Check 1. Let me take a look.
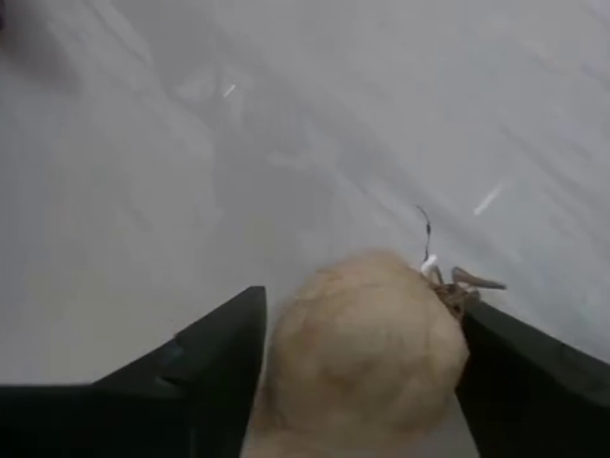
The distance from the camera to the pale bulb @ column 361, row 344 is 7.9 cm.
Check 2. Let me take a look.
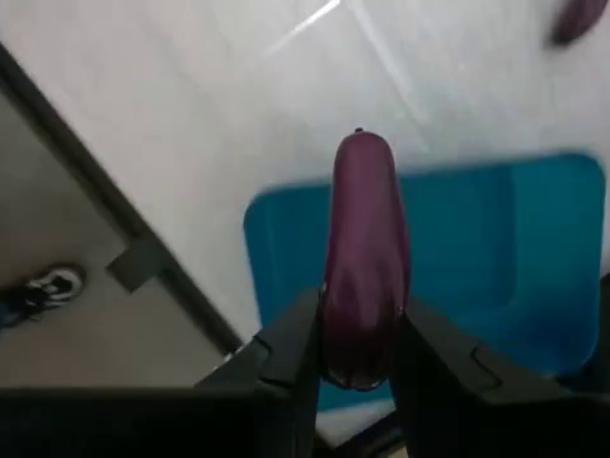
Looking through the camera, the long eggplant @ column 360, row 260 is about 9.0 cm away.
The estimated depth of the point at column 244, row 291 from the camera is 27.6 cm.
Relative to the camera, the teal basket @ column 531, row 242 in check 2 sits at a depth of 28.4 cm.
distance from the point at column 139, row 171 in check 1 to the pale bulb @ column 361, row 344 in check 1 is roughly 8.9 cm
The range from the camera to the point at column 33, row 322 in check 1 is 12.4 cm.
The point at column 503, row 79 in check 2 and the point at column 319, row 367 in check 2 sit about 24.6 cm from each other.
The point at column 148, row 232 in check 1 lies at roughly 12.3 cm from the camera.
